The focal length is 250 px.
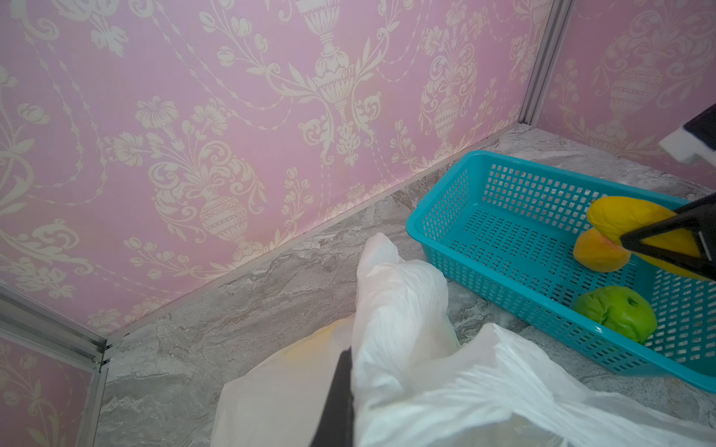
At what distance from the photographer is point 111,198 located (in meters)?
0.388

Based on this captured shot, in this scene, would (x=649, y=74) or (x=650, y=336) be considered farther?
(x=649, y=74)

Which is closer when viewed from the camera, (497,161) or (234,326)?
(234,326)

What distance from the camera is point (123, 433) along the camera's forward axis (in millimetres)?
364

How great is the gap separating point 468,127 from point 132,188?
77.0cm

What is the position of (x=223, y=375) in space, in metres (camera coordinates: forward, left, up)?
(0.398, 0.210, -0.232)

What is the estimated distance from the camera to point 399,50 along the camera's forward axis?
1.613 ft

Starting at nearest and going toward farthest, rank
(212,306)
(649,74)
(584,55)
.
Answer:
(212,306) → (649,74) → (584,55)

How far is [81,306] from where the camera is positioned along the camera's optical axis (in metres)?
0.451

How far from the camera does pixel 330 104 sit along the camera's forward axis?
1.576ft

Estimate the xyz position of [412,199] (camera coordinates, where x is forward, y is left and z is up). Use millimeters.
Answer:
(620, -140, 47)

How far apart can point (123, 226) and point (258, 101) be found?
0.298 metres

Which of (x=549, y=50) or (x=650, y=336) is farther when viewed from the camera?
(x=549, y=50)

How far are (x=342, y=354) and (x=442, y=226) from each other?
45.8cm

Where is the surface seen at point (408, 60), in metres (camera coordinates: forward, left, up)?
(0.512, -0.107, 0.305)

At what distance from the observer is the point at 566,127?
2.441 ft

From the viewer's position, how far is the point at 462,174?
0.512 metres

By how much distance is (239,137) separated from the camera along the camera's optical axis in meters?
0.432

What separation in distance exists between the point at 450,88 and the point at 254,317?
64.1cm

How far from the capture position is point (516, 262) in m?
0.458

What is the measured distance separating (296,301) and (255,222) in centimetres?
18.3

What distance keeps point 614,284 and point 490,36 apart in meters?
0.540

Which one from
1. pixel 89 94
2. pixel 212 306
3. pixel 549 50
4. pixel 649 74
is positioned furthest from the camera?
pixel 549 50
